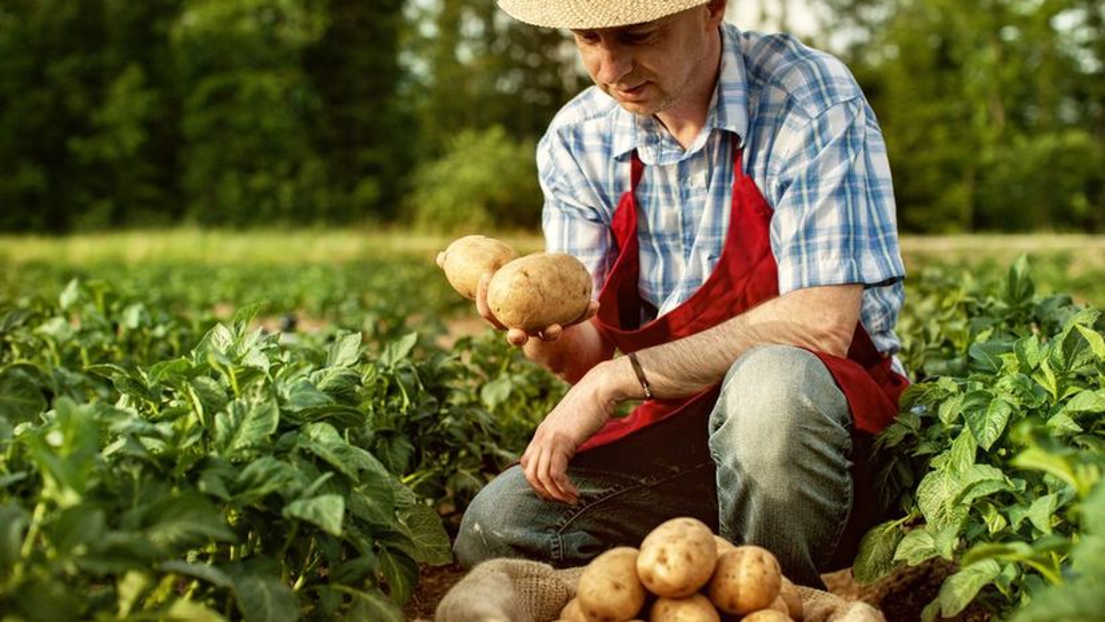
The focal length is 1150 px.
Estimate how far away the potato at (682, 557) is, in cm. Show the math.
Endpoints: (636, 558), (717, 557)
Real size ≈ 14.7 cm
Size in pixels = sqrt((717 - 636)^2 + (558 - 557)^2) = 81 px
Distance from the camera = focal length * real size / size in pixels = 1150 * 14.7 / 81 = 208.7 cm
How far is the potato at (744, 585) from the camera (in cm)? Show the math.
Endpoints: (709, 581), (781, 581)
Real size ≈ 13.2 cm
Size in pixels = 781 - 709 = 72 px
Distance from the camera = focal length * real size / size in pixels = 1150 * 13.2 / 72 = 210.8 cm
